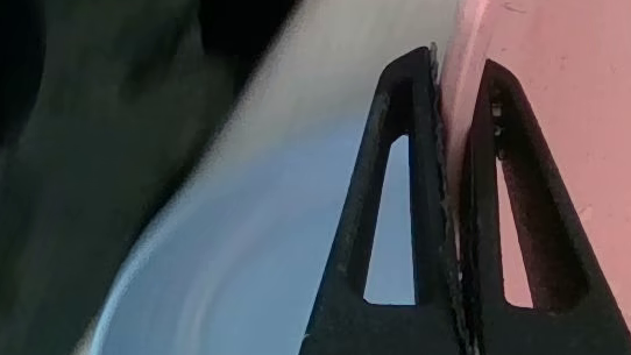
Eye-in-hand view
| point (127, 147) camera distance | 9in. |
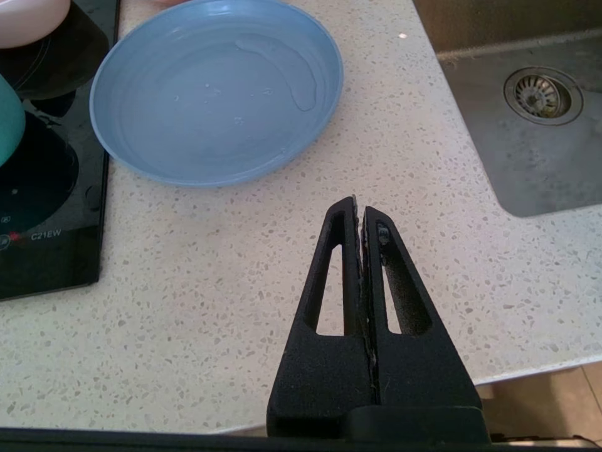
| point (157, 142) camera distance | 13in. |
